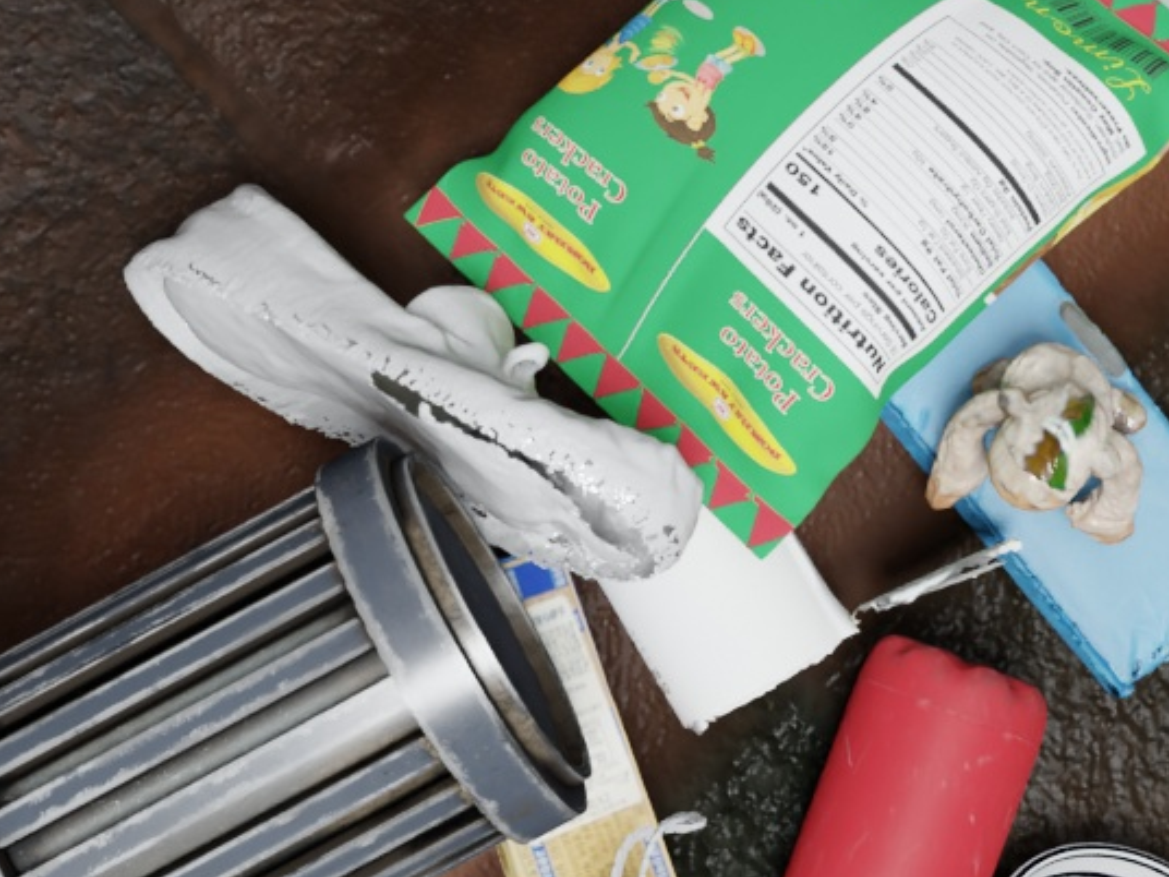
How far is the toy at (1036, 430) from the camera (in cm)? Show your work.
Opposite edges: (941, 433), (1142, 476)
Physical size ≈ 7.6 cm
Apparent size = √((1142 − 941)² + (476 − 433)²) = 206 px
Focal length ≈ 2000 px
Depth = focal length × physical size / apparent size = 2000 × 7.6 / 206 = 73.8 cm
